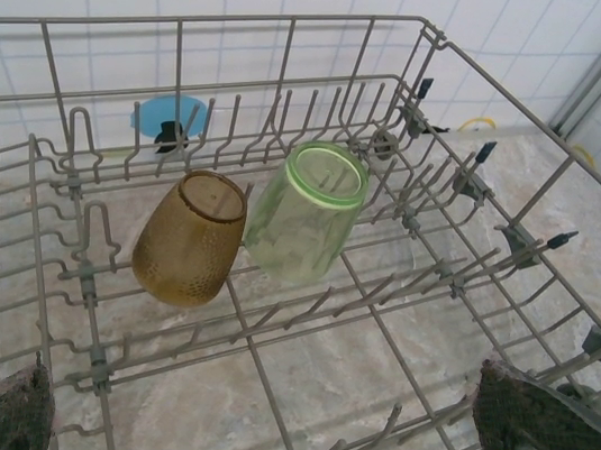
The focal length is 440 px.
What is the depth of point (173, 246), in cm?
29.0
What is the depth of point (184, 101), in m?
0.496
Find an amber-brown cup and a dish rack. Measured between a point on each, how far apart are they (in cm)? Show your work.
Amber-brown cup: at (189, 241), depth ≈ 28.5 cm
Dish rack: at (21, 227), depth ≈ 41.1 cm
Offset in the image plane ≈ 17.8 cm
Depth offset = 41.1 - 28.5 = 12.6 cm
Straight-line distance = √(offset in the image plane² + depth offset²) = √(17.8² + 12.6²) = 21.8 cm
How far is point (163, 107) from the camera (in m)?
0.494
